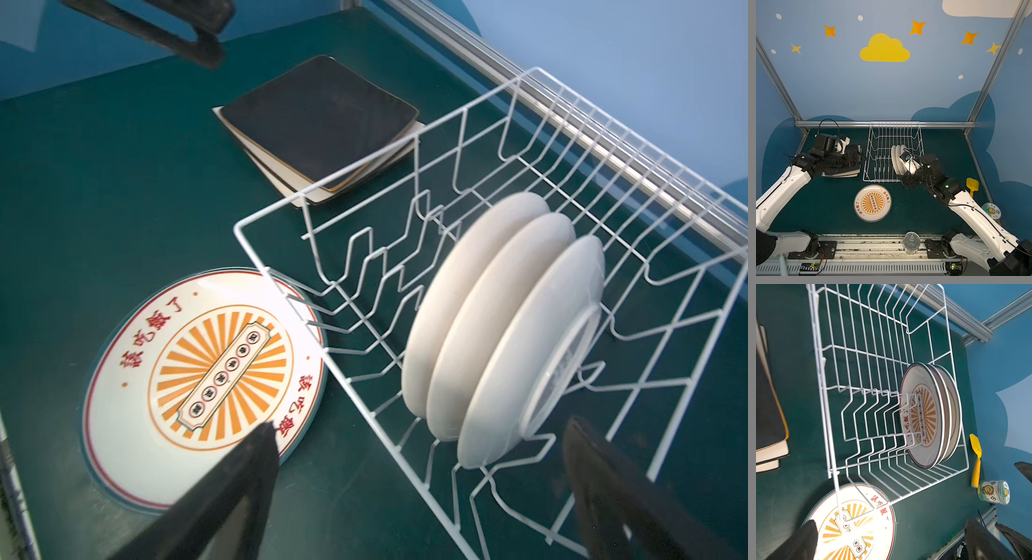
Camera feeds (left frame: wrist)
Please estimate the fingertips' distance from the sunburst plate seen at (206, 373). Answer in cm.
27.7 cm.

